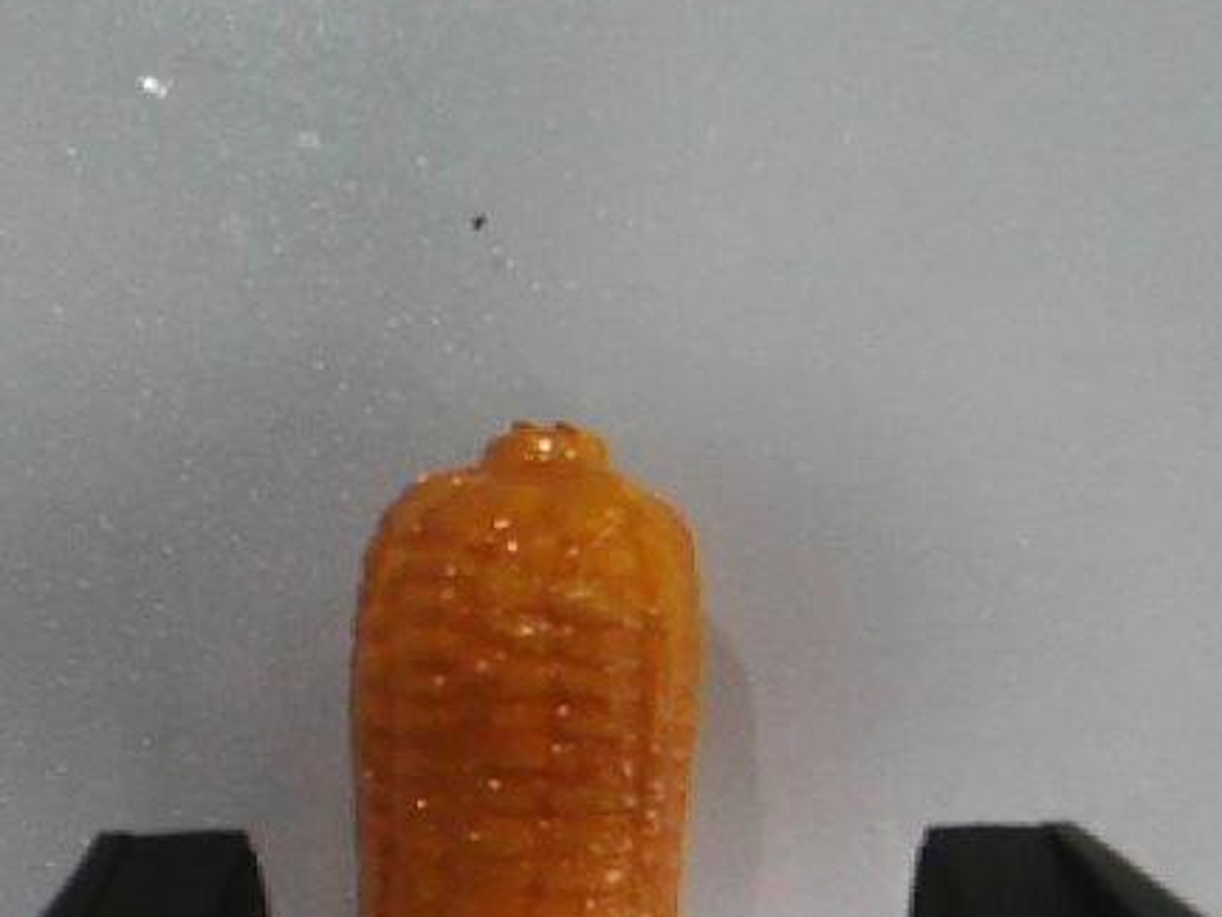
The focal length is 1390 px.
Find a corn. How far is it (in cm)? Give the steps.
Position in the image: (523, 664)
Opposite edges: (359, 847), (681, 847)
Size in the image = 681 - 359 = 322 px
Real size ≈ 3.9 cm
Distance from the camera = focal length × real size / size in the image = 1390 × 3.9 / 322 = 16.8 cm
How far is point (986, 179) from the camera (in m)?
0.21
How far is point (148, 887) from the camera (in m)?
0.10
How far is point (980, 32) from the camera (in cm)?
21.2
